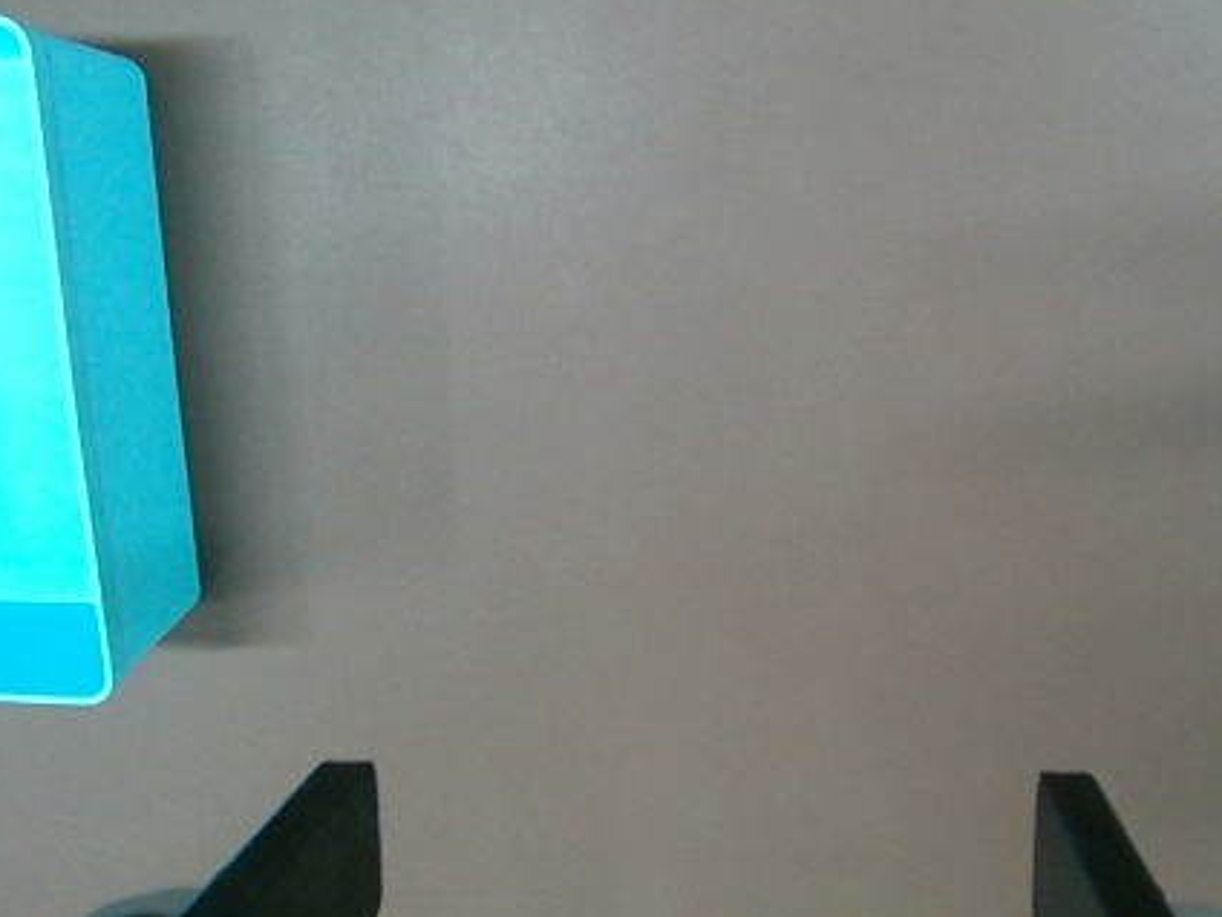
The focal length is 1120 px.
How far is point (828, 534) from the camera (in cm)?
61.3
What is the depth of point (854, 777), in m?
0.64
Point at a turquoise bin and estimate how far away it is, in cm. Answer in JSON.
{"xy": [24, 560], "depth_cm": 63.6}
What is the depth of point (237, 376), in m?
0.61
